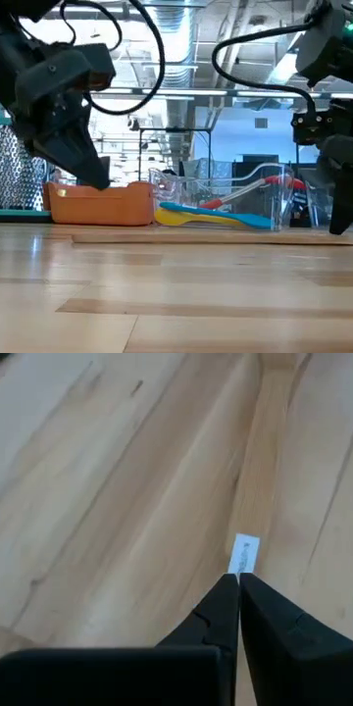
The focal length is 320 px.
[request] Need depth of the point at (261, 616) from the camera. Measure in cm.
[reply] 7.3
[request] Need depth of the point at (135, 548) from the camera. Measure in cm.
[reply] 16.8
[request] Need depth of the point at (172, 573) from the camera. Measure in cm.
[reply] 16.3
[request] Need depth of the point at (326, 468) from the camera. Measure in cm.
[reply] 18.0
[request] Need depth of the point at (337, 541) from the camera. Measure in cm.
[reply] 16.4
